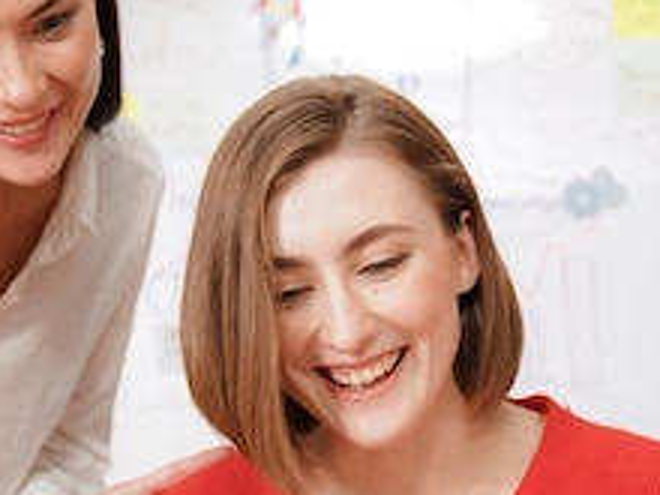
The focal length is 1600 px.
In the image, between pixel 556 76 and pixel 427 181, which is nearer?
pixel 427 181

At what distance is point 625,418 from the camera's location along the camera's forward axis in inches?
75.9

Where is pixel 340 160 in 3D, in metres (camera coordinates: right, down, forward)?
(0.01, -0.07, 1.23)

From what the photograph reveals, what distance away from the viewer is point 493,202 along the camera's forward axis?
197 cm

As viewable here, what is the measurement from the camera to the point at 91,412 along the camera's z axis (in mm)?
1556

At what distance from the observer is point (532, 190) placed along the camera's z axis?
1.97m

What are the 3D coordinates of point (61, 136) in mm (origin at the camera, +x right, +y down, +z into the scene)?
(-215, -89, 1284)

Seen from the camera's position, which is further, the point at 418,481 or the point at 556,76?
the point at 556,76

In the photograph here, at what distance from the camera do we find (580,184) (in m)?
1.96

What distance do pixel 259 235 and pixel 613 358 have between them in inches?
33.5

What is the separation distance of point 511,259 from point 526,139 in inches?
5.9

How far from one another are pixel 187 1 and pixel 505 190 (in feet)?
1.53

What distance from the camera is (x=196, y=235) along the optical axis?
1222 mm

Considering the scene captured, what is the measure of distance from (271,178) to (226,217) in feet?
0.15

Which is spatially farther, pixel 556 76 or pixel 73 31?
pixel 556 76

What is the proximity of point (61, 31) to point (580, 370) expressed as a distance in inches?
35.8

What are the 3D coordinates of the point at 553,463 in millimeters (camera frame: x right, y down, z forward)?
(167, 161, 1195)

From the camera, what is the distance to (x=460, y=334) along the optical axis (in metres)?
1.29

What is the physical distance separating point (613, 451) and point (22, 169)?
1.65ft

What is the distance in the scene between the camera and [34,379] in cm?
144

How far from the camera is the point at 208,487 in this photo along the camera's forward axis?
49.3 inches
